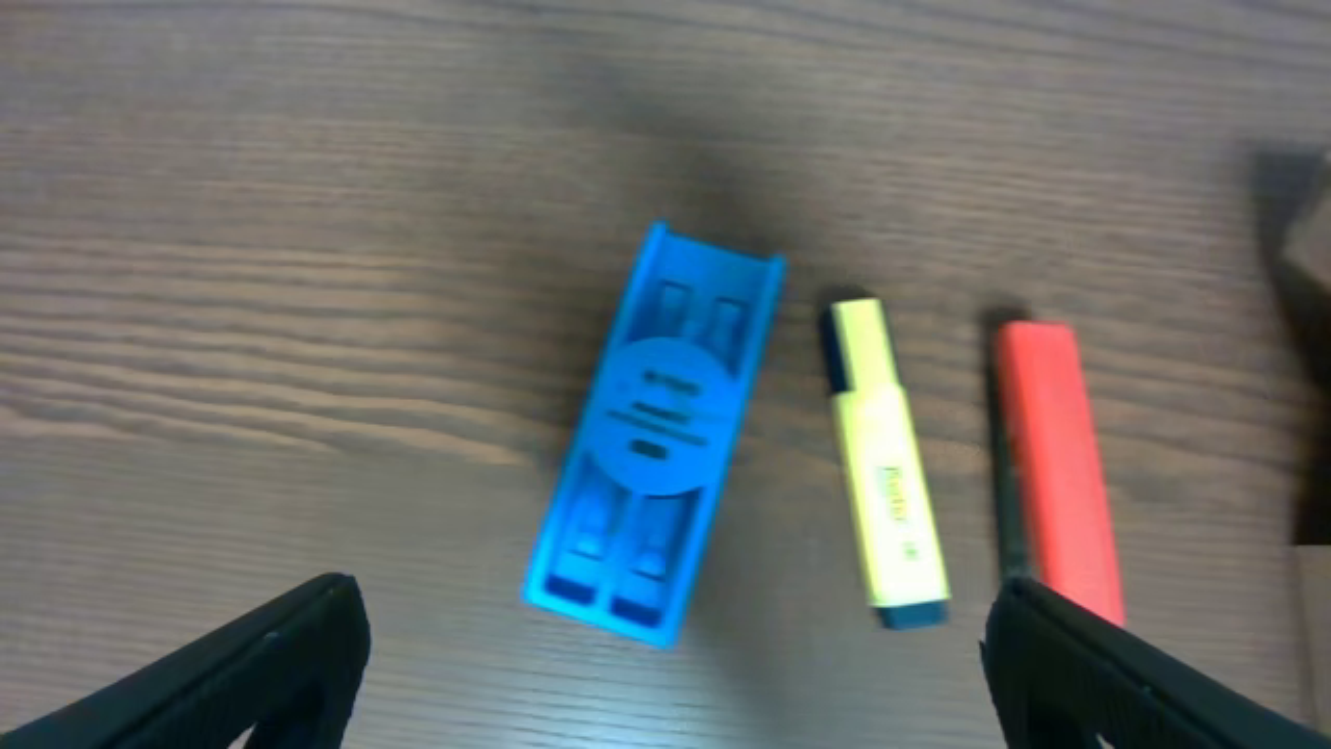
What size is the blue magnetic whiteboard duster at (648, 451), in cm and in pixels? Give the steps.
Physical span ≈ 14.3 cm
Endpoints: (597, 625), (710, 246)
Span in the image = √((710 − 597)² + (625 − 246)²) = 395 px
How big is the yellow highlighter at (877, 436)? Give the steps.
Physical span ≈ 11.5 cm
Endpoints: (850, 300), (915, 626)
Span in the image = √((915 − 850)² + (626 − 300)²) = 332 px
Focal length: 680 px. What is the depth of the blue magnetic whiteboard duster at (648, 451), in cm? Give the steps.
Depth = focal length × physical span / span in the image = 680 × 14.3 / 395 = 24.6 cm
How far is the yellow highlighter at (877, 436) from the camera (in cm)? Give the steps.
Depth = focal length × physical span / span in the image = 680 × 11.5 / 332 = 23.6 cm
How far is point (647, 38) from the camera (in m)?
0.297
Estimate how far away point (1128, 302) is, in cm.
26.5
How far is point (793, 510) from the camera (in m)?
0.247
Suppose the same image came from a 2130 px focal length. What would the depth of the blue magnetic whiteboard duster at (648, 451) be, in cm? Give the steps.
Depth = focal length × physical span / span in the image = 2130 × 14.3 / 395 = 77.1 cm
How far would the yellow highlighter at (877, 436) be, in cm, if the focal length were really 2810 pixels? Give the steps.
Depth = focal length × physical span / span in the image = 2810 × 11.5 / 332 = 97.3 cm
